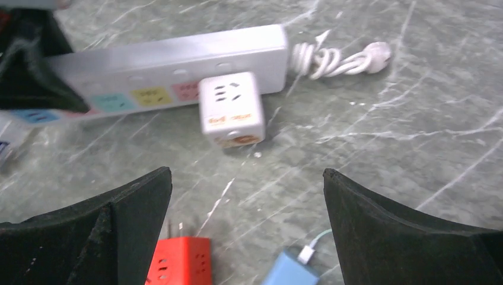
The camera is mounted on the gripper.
To correct an aim that landed on the white power strip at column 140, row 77 when the white plug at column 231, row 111 was the target, which way in the image should it move, left or right? right
If you crop this photo a little at a time from the bottom edge, which of the white plug or the light blue charger gets cut off first? the light blue charger
Would moving the gripper left in the camera's view bring it closer to the white power strip? yes
Viewing this photo on a small screen that starts at the top and scrolls down, which of the light blue charger or the white power strip comes into view last? the light blue charger
